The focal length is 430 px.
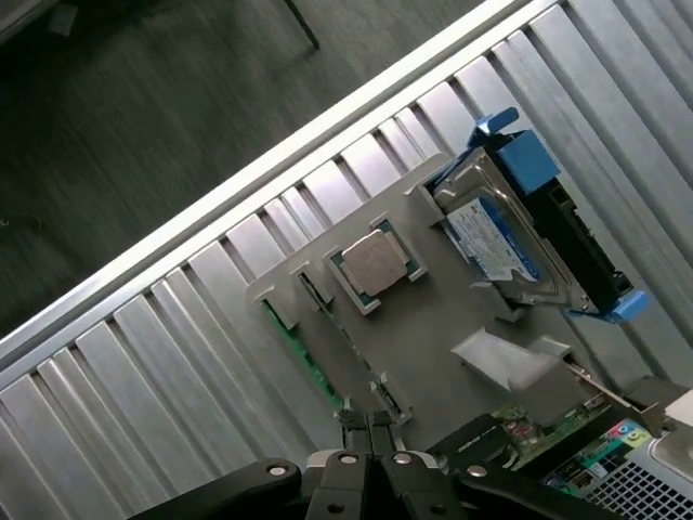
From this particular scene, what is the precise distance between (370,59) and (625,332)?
1096 mm

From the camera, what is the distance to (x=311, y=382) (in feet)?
1.17

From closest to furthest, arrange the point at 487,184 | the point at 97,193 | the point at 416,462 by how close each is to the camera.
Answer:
the point at 416,462, the point at 487,184, the point at 97,193

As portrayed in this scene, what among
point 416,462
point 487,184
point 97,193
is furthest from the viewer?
point 97,193

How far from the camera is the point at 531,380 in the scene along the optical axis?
0.22 meters

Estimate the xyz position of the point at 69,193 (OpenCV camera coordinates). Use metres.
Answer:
(-0.788, -0.205, 1.206)

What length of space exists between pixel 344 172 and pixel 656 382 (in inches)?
11.95

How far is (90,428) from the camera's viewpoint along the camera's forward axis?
14.18 inches

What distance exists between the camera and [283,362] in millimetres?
358

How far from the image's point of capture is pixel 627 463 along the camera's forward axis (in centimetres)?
30.2

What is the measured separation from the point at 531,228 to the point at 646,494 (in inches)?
8.16

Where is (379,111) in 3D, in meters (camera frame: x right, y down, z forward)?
(0.029, -0.133, 0.367)

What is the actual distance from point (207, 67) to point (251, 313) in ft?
3.64

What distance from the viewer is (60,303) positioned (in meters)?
0.36

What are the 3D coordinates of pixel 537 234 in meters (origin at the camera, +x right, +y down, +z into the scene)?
(0.095, -0.015, 0.209)

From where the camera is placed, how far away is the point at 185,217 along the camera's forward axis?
365mm

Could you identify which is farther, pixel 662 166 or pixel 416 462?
pixel 662 166

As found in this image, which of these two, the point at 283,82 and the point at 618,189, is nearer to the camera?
the point at 618,189

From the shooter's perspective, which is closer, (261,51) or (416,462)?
(416,462)

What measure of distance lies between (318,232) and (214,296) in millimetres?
104

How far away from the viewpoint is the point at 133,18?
1.24 m

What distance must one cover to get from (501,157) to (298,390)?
0.812 feet

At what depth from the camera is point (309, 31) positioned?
121.1 cm
